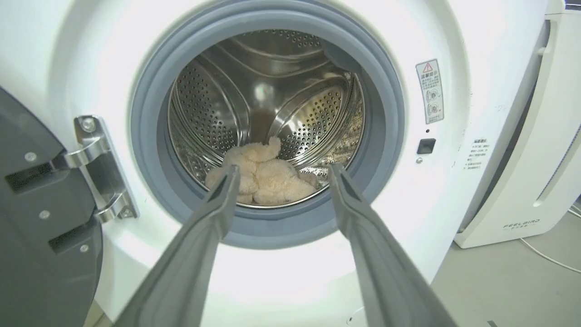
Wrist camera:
Q: Would you say the open door at column 40, row 218 sits under 10 cm away from the camera?
A: No
Q: what is distance of the surface at column 274, row 225 to the camera
Measure in cm.
A: 38.3
Q: From the camera's point of view, how much farther is the surface at column 431, row 48 than the surface at column 39, row 135? Measure in cm.
A: 5.6
Q: Please compare the surface at column 306, row 109 and the surface at column 268, row 215 and say which is nearer to the camera.
A: surface at column 268, row 215
Q: How far is the surface at column 478, row 305 from me, looking through this camera? Measure in cm.
A: 56.3
Q: Depth estimate for the surface at column 515, row 59, please. Measure in cm.
A: 24.5
